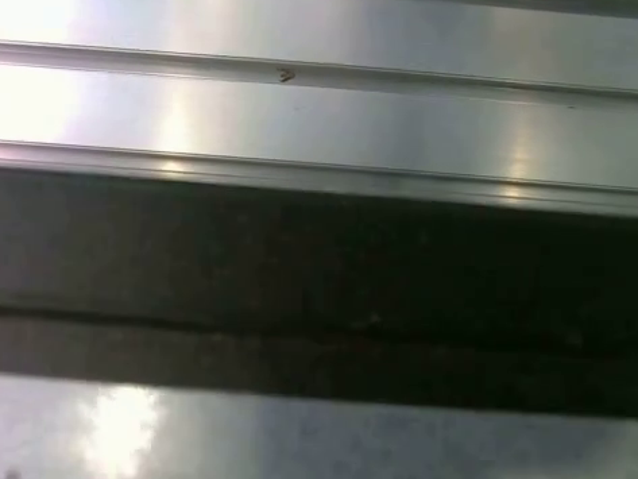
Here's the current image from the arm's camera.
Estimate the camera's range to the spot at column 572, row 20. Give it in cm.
21.5 centimetres

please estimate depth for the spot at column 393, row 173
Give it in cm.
21.0 centimetres

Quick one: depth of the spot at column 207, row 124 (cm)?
21.0 centimetres

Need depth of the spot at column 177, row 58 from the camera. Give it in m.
0.211 metres

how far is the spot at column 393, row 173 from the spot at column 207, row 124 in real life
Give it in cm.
7.6 centimetres

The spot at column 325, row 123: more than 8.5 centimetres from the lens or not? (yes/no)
Yes

